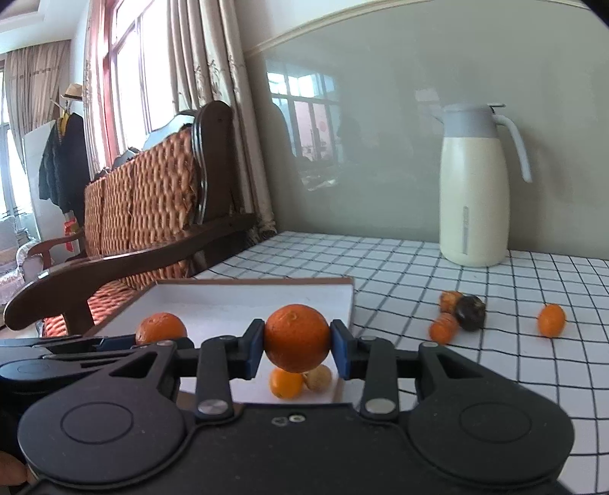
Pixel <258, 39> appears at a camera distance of 0.646 meters.
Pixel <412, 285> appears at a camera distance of 0.401 meters.
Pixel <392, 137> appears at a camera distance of 0.550 meters.
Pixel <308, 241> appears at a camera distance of 0.669 meters.
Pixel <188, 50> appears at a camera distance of 0.685 meters.
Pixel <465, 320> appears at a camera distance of 0.271 meters.
